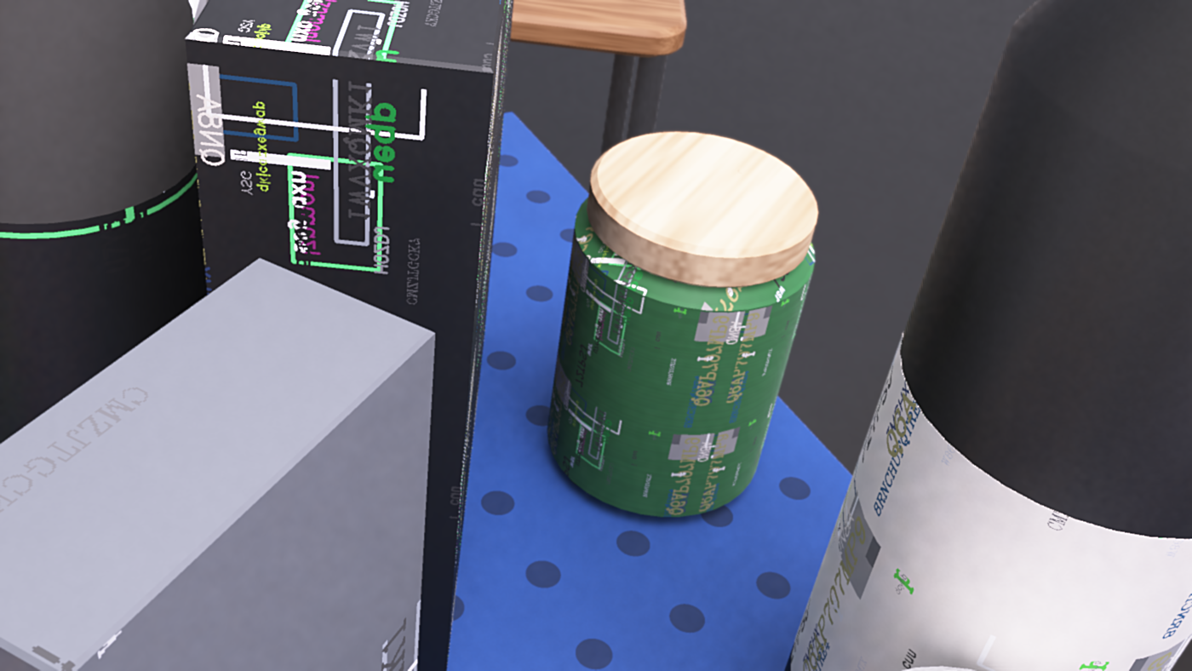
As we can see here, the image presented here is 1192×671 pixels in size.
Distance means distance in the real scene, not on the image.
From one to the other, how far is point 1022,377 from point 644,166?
19.3 cm

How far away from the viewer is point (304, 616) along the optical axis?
22.2 centimetres

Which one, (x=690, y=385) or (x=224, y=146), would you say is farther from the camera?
(x=690, y=385)

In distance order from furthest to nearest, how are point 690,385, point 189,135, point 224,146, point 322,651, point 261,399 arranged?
point 690,385 > point 189,135 > point 224,146 > point 322,651 > point 261,399

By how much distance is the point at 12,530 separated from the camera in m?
0.179

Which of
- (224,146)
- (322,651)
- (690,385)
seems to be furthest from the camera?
(690,385)

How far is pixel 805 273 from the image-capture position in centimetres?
40.5

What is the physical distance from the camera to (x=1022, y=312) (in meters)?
0.237

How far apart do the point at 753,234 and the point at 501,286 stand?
0.617 feet

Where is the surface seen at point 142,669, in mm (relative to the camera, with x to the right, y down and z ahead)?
(-66, 48, 178)

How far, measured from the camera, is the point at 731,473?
440 mm

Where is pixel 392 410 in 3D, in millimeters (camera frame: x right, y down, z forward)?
(-37, 14, 224)

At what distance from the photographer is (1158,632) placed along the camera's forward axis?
0.269 m

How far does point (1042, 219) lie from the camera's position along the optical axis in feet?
0.746

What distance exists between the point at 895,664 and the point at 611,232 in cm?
16.0

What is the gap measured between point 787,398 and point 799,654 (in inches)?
46.37

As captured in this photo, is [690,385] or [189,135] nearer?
[189,135]

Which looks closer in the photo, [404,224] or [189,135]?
[404,224]

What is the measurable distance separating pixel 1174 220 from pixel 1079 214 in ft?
0.054

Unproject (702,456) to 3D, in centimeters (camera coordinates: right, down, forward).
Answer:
(3.7, 4.2, 42.6)

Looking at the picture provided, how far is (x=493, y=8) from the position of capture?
27.4cm

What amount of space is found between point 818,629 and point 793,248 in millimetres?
122

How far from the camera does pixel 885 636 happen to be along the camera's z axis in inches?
11.70
